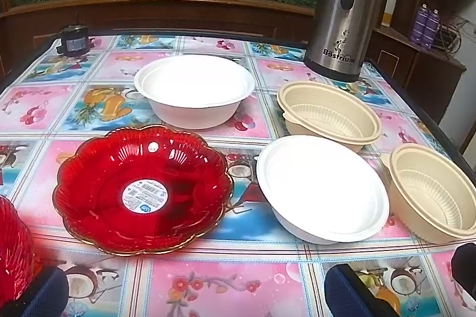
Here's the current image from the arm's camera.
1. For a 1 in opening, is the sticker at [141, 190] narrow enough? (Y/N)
N
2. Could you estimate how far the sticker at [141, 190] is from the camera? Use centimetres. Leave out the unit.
29.2
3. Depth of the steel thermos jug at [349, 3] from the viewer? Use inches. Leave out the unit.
16.2
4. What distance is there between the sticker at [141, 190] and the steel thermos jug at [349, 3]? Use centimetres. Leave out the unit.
45.9
